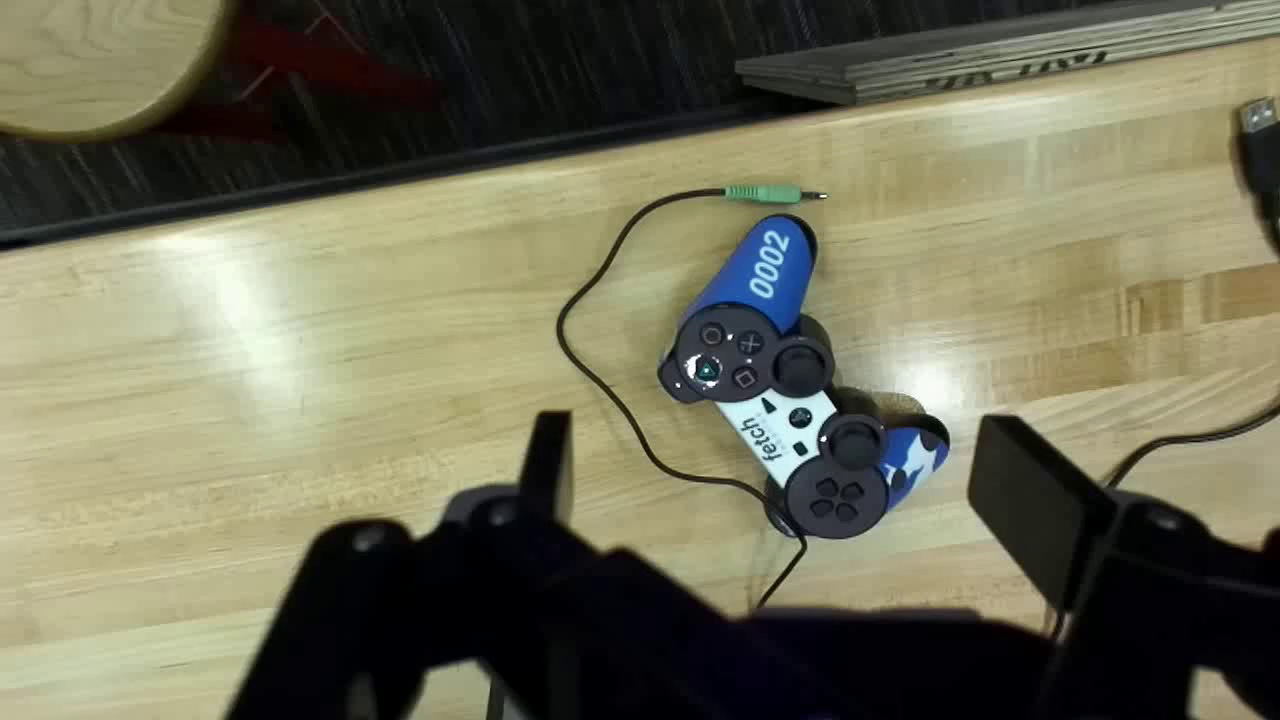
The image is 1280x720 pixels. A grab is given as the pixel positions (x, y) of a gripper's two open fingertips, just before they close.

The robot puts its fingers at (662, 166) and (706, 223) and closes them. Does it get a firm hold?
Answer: Yes

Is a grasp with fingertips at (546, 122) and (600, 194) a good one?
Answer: No

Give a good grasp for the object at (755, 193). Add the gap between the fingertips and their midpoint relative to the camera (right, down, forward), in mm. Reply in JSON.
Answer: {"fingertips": [[656, 172], [679, 226]], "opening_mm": 27, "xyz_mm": [12, -76, 343]}

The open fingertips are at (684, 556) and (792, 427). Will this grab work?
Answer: No

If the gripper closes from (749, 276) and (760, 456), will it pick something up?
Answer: No

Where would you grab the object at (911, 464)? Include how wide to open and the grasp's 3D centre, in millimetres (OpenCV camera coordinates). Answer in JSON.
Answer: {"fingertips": [[721, 445], [849, 357]], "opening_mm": 74, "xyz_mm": [68, 19, 350]}

